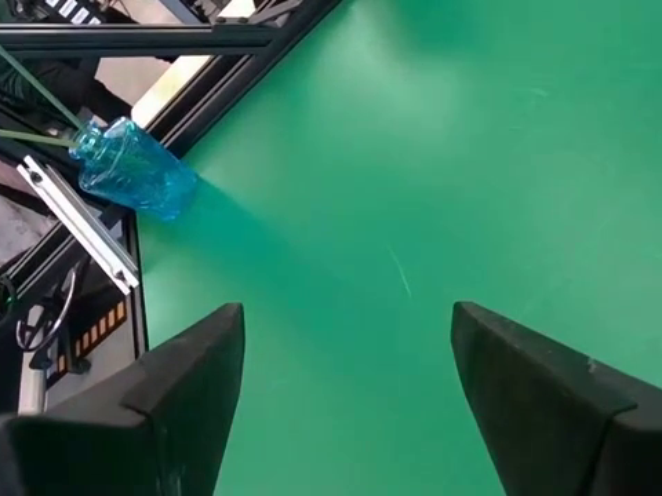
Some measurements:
The depth of the point at column 368, row 463 exceeds that of the point at column 621, row 328 by 3.4 cm.
Relative to the camera, the point at column 410, row 62 sits at a depth of 31.0 cm.
Measured from the camera, the farther of the point at column 472, row 265 and the point at column 65, row 130 is the point at column 65, row 130.
The depth at the point at column 282, row 119 is 37.0 cm.
From where the picture was taken, the point at column 204, row 262 is about 35.3 cm away.
